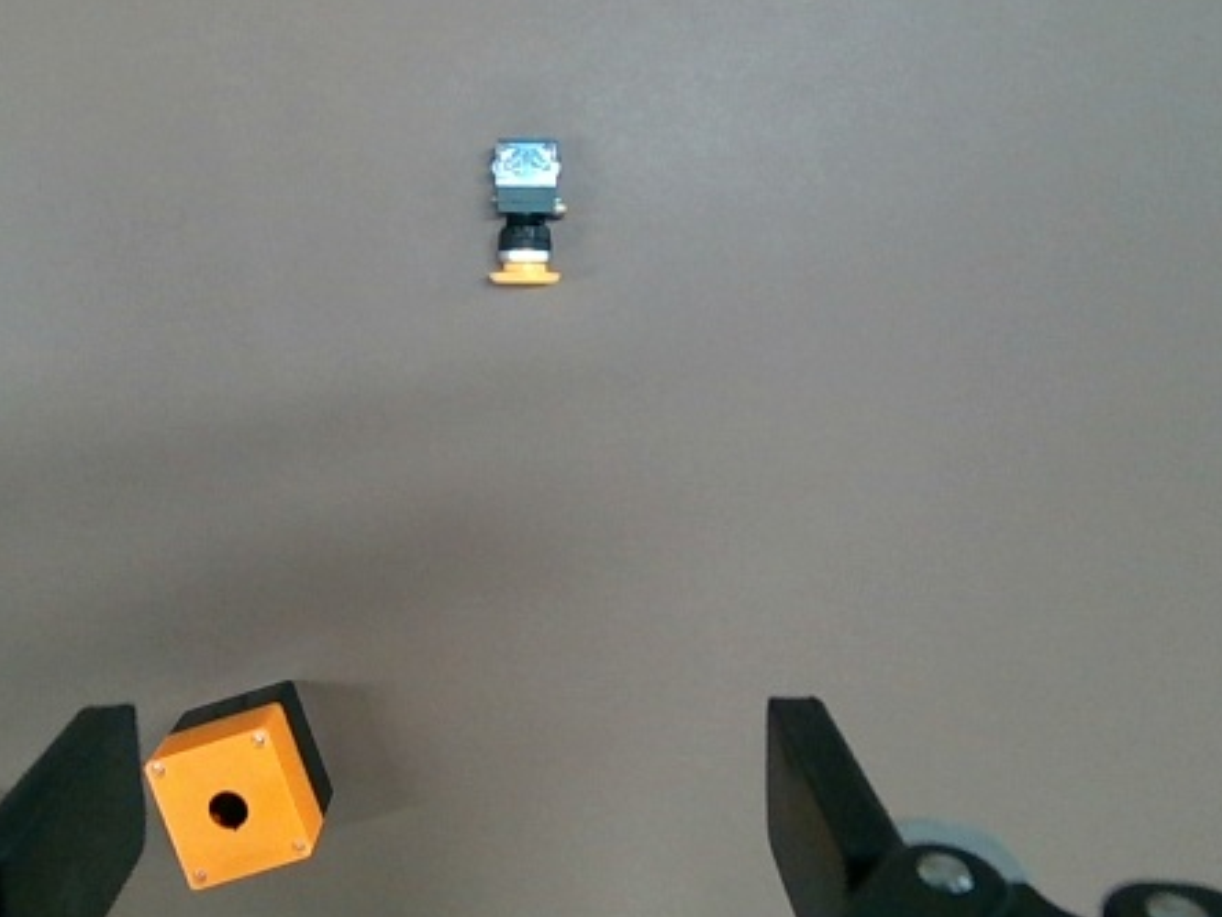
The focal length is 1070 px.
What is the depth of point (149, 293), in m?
0.611
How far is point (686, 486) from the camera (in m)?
0.614
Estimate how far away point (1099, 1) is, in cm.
58.2
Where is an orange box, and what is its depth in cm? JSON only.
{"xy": [238, 788], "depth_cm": 57.3}
